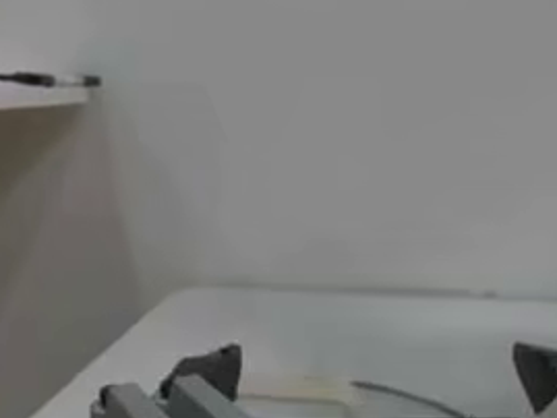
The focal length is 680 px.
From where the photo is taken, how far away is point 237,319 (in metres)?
0.64

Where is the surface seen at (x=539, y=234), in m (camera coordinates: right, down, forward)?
(0.264, 0.026, 0.665)

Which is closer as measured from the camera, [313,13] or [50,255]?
[313,13]

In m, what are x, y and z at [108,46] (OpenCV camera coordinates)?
(-0.172, -0.166, 0.712)

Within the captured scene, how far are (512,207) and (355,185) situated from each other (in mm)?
160

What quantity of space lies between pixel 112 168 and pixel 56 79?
4.29 inches

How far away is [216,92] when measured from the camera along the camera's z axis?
0.70m

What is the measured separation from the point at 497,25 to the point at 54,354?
23.32 inches

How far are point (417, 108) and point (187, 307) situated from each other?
29.9 centimetres

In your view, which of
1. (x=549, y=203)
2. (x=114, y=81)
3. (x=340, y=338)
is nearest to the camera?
(x=340, y=338)

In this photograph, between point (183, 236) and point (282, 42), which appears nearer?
point (282, 42)

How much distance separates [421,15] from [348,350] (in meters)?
0.32

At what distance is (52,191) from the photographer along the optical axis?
2.471 feet

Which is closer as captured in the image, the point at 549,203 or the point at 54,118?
the point at 549,203

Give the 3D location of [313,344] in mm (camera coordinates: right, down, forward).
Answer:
(31, 115, 580)

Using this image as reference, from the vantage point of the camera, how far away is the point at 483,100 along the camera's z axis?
64.9 centimetres

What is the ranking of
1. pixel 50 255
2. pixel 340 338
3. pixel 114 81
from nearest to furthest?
pixel 340 338, pixel 114 81, pixel 50 255

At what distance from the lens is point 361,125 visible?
67.8 cm

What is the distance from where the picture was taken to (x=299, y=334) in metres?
0.61

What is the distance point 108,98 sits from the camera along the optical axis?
2.372 ft

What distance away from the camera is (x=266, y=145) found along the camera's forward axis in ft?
2.30

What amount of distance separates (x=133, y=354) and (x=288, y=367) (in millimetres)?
131

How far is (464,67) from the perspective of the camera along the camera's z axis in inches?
25.44
